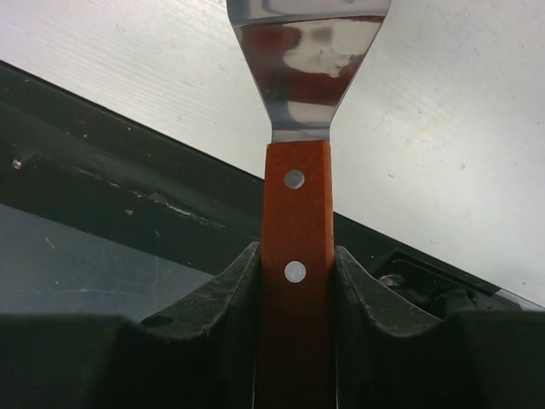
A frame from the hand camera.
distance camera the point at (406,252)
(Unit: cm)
35.6
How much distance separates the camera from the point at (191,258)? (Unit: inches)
14.6
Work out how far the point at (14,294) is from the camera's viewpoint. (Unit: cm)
42.3
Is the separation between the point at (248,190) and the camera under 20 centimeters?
Nope.
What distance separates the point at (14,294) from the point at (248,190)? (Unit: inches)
11.9
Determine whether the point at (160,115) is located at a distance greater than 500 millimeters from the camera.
Nope.
